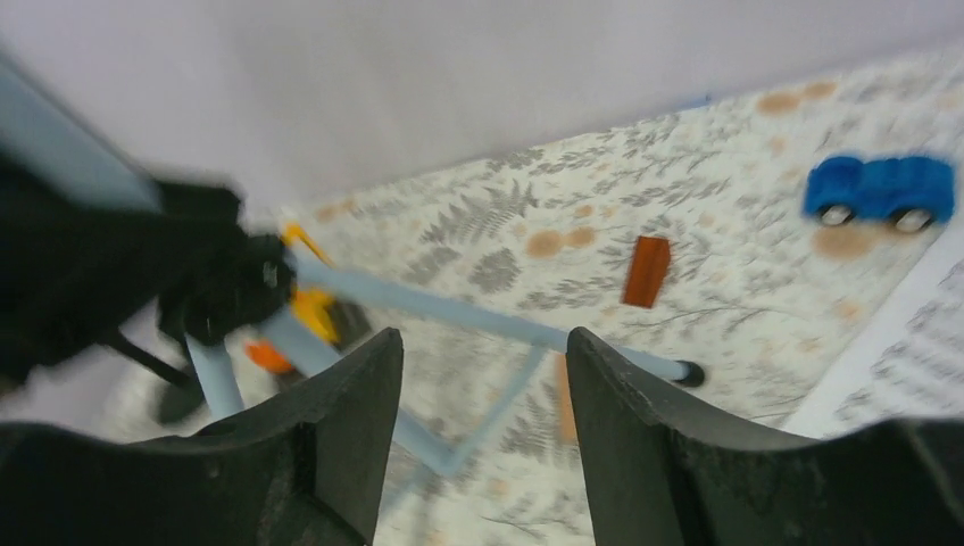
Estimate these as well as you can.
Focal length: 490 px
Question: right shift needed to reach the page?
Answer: yep

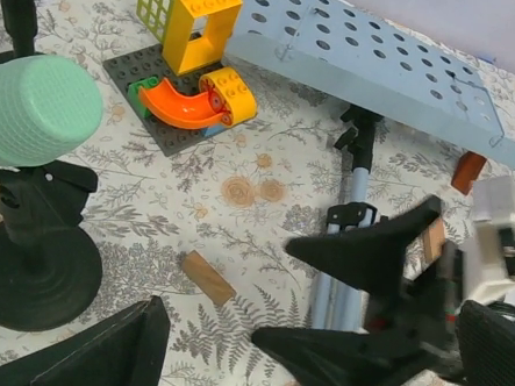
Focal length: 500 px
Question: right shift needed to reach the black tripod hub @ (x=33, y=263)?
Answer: nope

